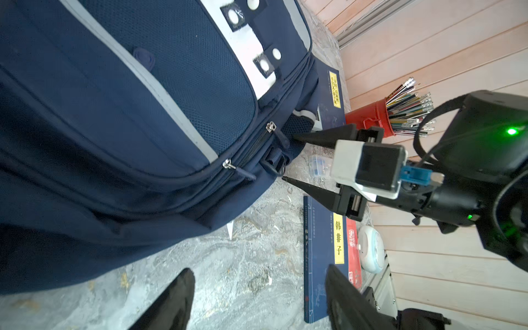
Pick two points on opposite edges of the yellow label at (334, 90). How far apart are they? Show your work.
Real size: about 9.3 cm
Edge pixels: (332, 72), (337, 107)
Size in pixels = sqrt((337 - 332)^2 + (107 - 72)^2) = 35 px
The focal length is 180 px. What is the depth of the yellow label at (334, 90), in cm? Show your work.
Distance from the camera = focal length * real size / size in pixels = 180 * 9.3 / 35 = 47.8 cm
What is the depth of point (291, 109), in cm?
26.3
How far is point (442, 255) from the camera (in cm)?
54.6
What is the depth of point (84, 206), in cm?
9.9
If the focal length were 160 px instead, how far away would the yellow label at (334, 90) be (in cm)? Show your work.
Distance from the camera = focal length * real size / size in pixels = 160 * 9.3 / 35 = 42.5 cm
